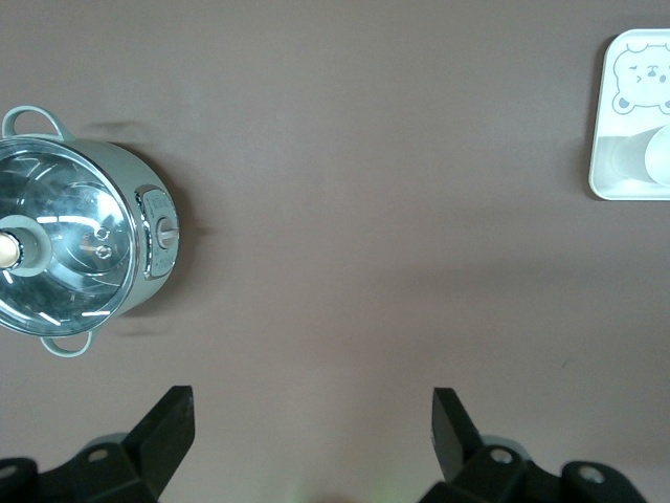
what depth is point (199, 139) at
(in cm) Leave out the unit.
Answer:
58.3
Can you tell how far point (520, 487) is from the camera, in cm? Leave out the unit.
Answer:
9.6
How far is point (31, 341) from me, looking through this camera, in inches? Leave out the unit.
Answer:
25.9
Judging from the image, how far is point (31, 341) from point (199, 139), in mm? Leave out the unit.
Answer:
435
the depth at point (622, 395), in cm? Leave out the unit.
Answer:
63.6
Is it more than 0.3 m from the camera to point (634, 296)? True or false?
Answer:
True
